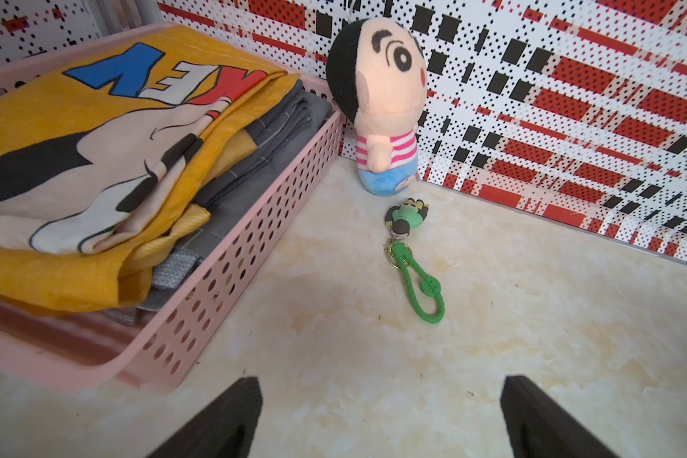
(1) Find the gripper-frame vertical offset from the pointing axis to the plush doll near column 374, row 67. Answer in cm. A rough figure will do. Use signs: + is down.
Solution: -11
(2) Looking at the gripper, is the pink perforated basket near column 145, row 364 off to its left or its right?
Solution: left
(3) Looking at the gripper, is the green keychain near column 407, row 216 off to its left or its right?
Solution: right
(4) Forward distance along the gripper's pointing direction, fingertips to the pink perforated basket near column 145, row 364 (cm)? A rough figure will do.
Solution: 4
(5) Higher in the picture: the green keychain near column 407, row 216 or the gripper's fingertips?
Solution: The green keychain near column 407, row 216
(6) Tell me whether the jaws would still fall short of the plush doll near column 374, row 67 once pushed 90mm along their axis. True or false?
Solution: True
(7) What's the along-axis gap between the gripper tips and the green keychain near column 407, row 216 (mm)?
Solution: 235
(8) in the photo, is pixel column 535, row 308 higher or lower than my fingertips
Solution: Higher
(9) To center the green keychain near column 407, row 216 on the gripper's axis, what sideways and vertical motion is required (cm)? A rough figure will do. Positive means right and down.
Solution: 3, 4
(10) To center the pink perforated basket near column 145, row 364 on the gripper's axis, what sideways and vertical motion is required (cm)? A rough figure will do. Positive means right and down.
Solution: -13, 4
